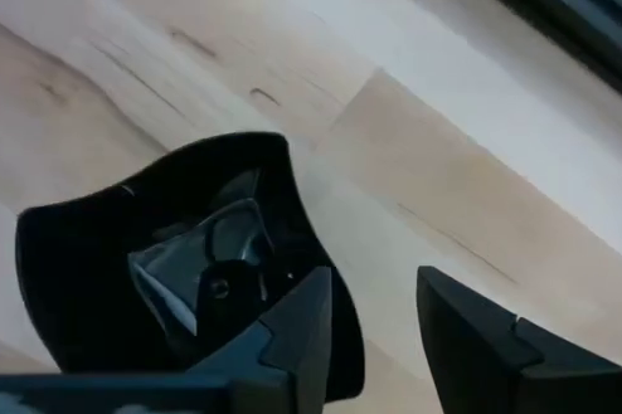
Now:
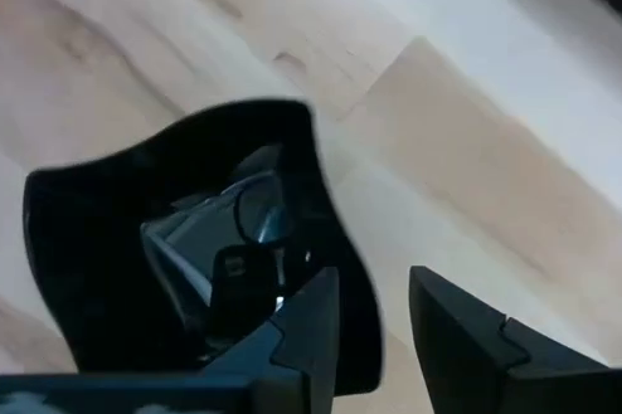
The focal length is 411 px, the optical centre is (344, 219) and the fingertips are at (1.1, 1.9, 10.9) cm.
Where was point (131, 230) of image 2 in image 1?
[118, 260]
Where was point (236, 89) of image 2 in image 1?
[215, 126]
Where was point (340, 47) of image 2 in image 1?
[308, 82]
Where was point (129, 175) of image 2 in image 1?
[117, 207]
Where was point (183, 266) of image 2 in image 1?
[164, 293]
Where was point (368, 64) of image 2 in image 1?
[334, 96]
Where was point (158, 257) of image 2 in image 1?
[142, 285]
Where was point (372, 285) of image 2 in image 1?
[351, 298]
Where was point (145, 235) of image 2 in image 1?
[132, 265]
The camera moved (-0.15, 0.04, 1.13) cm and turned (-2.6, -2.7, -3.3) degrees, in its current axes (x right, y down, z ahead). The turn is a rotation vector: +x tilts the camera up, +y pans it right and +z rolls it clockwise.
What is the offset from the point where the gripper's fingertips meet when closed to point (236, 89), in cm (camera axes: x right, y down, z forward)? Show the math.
Same point in image 1: (215, 126)
Lens distortion: small, but the shift is too small to rely on once the turn is undone
Depth by eye ≈ 14.8 cm
Right of the camera = (x - centre x) * depth / focal length = (236 - 344) * 14.8 / 411 = -3.9 cm
Down from the camera = (y - centre y) * depth / focal length = (89 - 219) * 14.8 / 411 = -4.7 cm
Offset = (right, down, depth) - fingertips = (-3.9, -4.7, 14.8) - (1.1, 1.9, 10.9) = (-5.0, -6.6, 3.9) cm
Would closing now pinch that exact spot? no
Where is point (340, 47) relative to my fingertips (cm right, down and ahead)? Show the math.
Same point in image 1: (308, 82)
Lens distortion: small
With the camera's turn undone = (308, 82) rotated by (2.6, 2.7, 3.3) degrees = (336, 60)
Parallax in y = 60 - 47 = 13 px
Pixels from centre = 60 - 219 = -159 px
Depth = (focal length * move down - pixels from centre * move ahead) / parallax = (411 * 0.04 - (-159) * 1.13) / 13 = (16.44 - (-179.67)) / 13 = 196.11 / 13 = 15.1 cm
Right of the camera = (x - centre x) * depth / focal length = (340 - 344) * 15.1 / 411 = -0.1 cm
Down from the camera = (y - centre y) * depth / focal length = (47 - 219) * 15.1 / 411 = -6.3 cm
Offset = (right, down, depth) - fingertips = (-0.1, -6.3, 15.1) - (1.1, 1.9, 10.9) = (-1.2, -8.2, 4.2) cm
Would closing now pinch that exact spot? no
